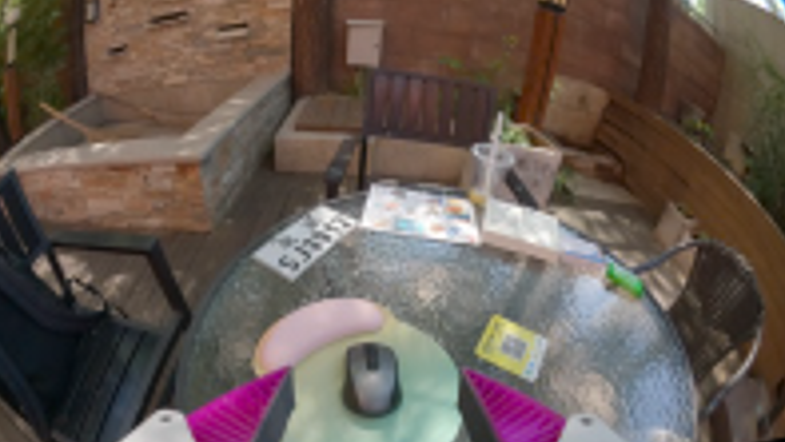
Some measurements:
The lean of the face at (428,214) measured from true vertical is 88 degrees.
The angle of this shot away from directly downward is 56 degrees.
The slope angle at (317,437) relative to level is 2 degrees.
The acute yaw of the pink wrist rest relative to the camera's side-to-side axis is 35 degrees.
